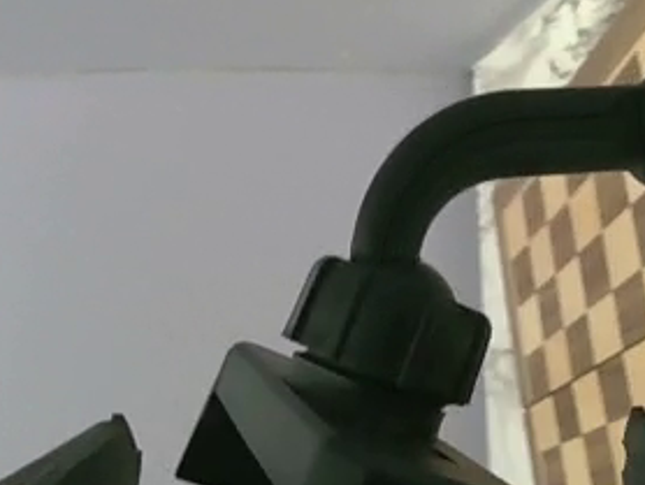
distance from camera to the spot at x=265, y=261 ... 71 centimeters
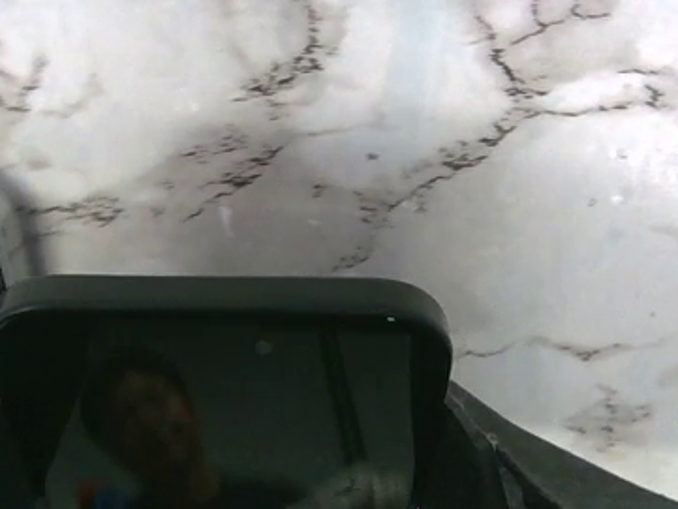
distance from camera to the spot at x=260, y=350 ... 11 centimeters
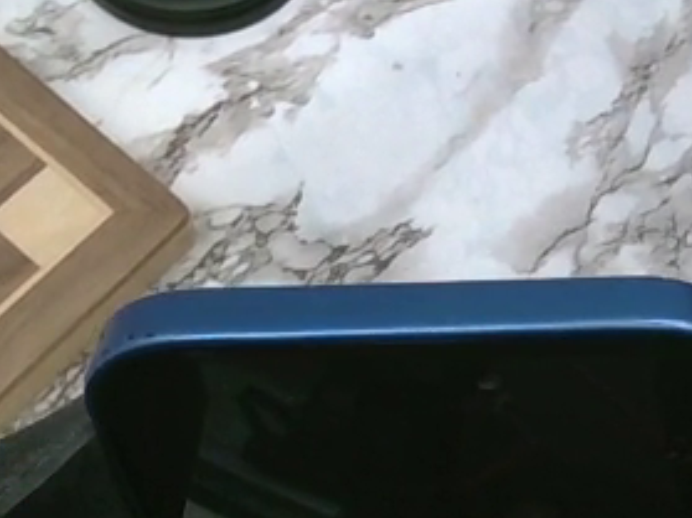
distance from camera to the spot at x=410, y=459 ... 11 centimeters
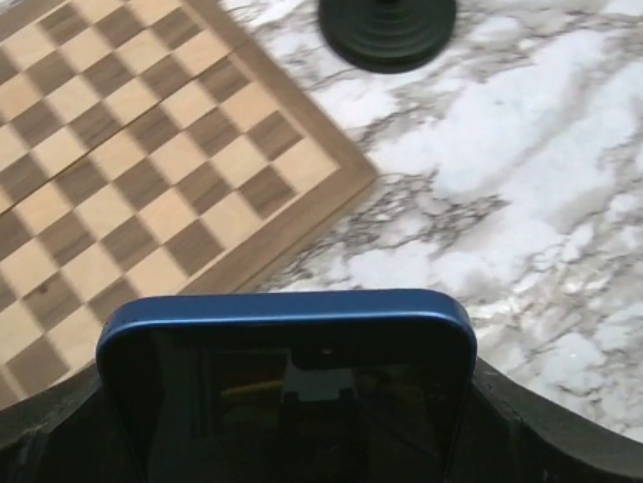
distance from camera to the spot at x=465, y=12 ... 46 centimeters
